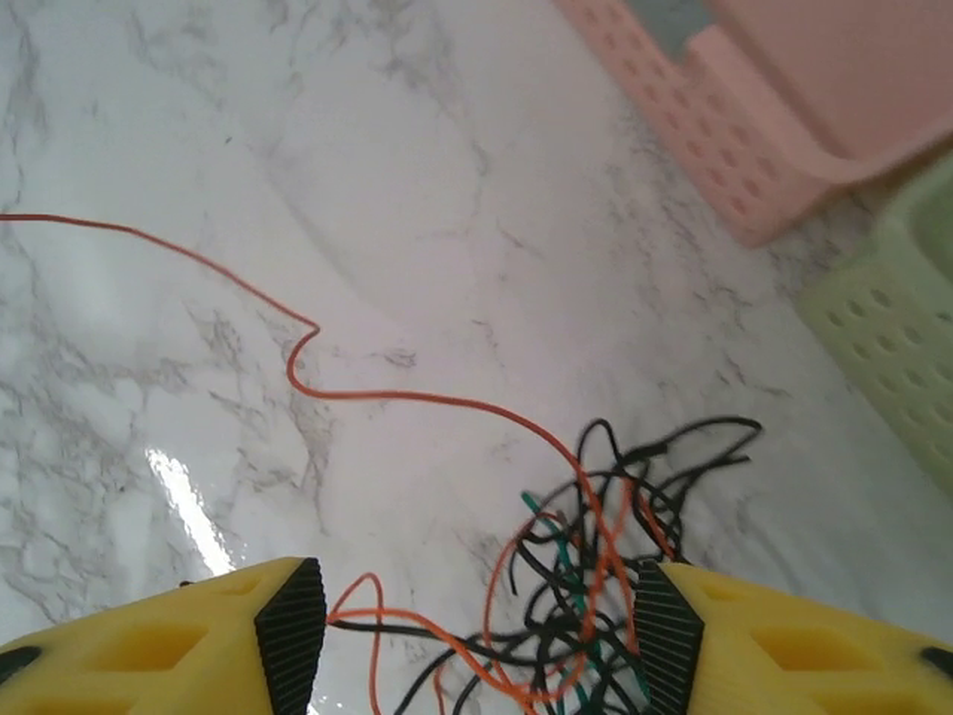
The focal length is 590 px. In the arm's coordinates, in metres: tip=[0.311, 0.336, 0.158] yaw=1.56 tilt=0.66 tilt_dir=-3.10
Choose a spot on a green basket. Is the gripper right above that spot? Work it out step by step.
Green basket: at (879, 312)
Spot straight below the gripper: (498, 526)
Error right in the image: about 0.126 m
Error up in the image: about 0.070 m
Image right, in the arm's axes = (cos(yaw), sin(yaw)) = (cos(1.56), sin(1.56)) = (0.011, 1.000)
Image up, in the arm's axes = (-sin(yaw), cos(yaw)) = (-1.000, 0.011)
Move = error right * image right + error up * image up = 0.126 * (0.011, 1.000) + 0.070 * (-1.000, 0.011) = (-0.069, 0.127) m
Goal = tip + move = (0.311, 0.336) + (-0.069, 0.127) = (0.242, 0.463) m
Length of the move = sqrt((-0.069)^2 + 0.127^2) = 0.145 m
Lined up (within 0.02 m)? 0.145 >= 0.02, so no
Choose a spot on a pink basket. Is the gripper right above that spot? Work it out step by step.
Pink basket: at (766, 189)
Spot straight below the gripper: (498, 526)
Error right in the image: about 0.095 m
Error up in the image: about 0.115 m
Image right, in the arm's axes = (cos(yaw), sin(yaw)) = (cos(1.56), sin(1.56)) = (0.011, 1.000)
Image up, in the arm's axes = (-sin(yaw), cos(yaw)) = (-1.000, 0.011)
Move = error right * image right + error up * image up = 0.095 * (0.011, 1.000) + 0.115 * (-1.000, 0.011) = (-0.114, 0.096) m
Goal = tip + move = (0.311, 0.336) + (-0.114, 0.096) = (0.197, 0.432) m
Length of the move = sqrt((-0.114)^2 + 0.096^2) = 0.149 m
Lined up (within 0.02 m)? 0.149 >= 0.02, so no
